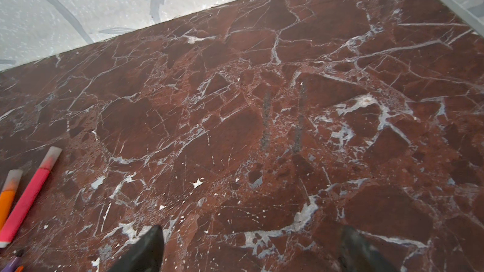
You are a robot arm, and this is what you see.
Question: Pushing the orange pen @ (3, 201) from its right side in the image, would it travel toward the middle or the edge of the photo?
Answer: the edge

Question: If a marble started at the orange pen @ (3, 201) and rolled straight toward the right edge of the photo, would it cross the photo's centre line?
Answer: yes

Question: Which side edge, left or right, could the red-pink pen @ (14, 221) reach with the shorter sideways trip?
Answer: left

